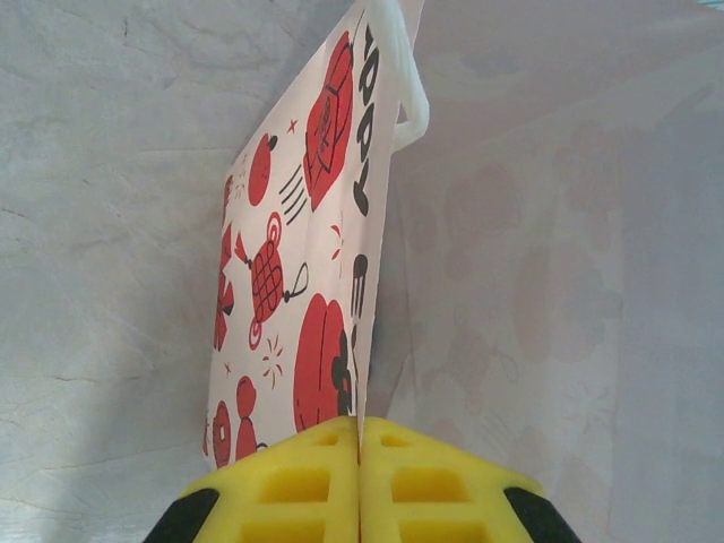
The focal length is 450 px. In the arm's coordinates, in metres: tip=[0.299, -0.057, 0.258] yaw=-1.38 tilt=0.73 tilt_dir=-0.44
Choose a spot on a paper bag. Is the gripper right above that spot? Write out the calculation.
Paper bag: at (306, 283)
Going straight down, the gripper lands at: (288, 406)
Offset right in the image ~ 0.009 m
Offset up in the image ~ 0.038 m
Image right, in the arm's axes = (cos(yaw), sin(yaw)) = (cos(-1.38), sin(-1.38)) = (0.190, -0.982)
Image up, in the arm's axes = (-sin(yaw), cos(yaw)) = (0.982, 0.190)
Move = offset right * image right + offset up * image up = 0.009 * (0.190, -0.982) + 0.038 * (0.982, 0.190) = (0.039, -0.002) m
Target = tip + move = (0.299, -0.057) + (0.039, -0.002) = (0.338, -0.059) m
Distance to move = sqrt(0.039**2 + (-0.002)**2) = 0.039 m
Lined up (within 0.02 m)? 0.039 >= 0.02, so no
